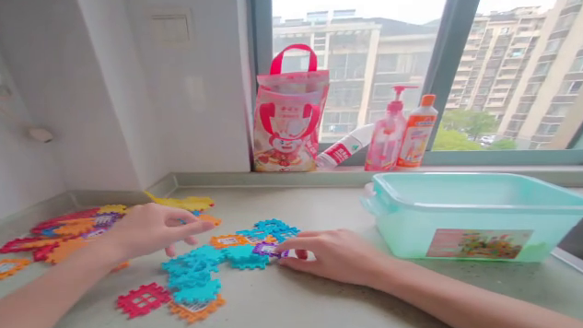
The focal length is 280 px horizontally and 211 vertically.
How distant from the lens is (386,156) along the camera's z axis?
76.5cm

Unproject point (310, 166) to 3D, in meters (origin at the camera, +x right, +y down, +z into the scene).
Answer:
(0.045, 0.013, 0.761)

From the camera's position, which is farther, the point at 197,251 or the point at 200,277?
the point at 197,251

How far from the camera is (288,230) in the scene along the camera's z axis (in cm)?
48.5

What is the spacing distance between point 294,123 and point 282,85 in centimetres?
14.3

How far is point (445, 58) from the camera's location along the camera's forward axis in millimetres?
786

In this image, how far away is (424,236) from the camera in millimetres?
384

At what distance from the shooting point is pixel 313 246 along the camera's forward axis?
13.37 inches

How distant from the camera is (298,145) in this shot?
69.8 cm

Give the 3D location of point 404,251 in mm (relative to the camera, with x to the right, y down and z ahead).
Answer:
(161, 163, 398)

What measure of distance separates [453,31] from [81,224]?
93.8cm

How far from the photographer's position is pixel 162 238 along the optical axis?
1.058ft

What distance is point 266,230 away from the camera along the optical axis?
473mm

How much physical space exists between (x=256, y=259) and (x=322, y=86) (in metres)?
0.535

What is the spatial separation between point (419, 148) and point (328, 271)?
0.554 metres

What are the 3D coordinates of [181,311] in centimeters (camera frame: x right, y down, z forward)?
(-12.2, 21.5, 26.7)

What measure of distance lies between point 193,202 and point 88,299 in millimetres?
328

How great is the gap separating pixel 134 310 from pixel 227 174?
1.713ft

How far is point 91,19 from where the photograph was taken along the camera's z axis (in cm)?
49.9
